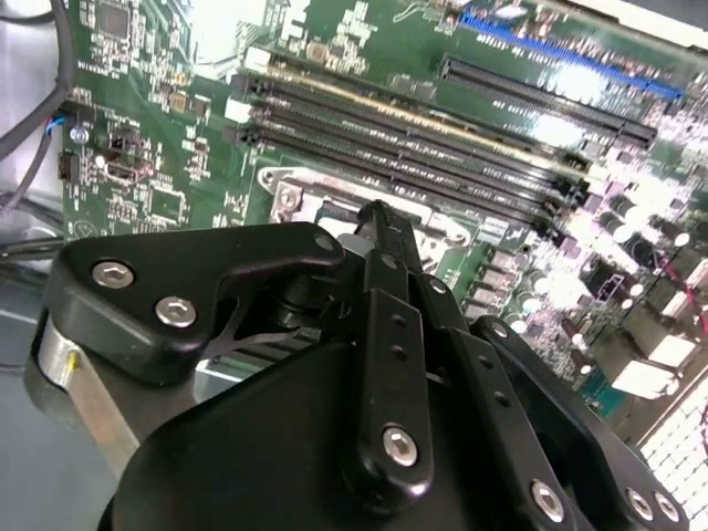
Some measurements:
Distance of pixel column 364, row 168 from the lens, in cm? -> Around 19.5 centimetres.
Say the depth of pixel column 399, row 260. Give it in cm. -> Its depth is about 12.8 centimetres.
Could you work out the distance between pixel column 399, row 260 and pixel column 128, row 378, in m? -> Looks like 0.079 metres.
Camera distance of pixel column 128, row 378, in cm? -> Its depth is about 7.1 centimetres.
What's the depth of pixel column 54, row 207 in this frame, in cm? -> Maybe 23.9 centimetres.
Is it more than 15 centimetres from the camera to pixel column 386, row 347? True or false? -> False
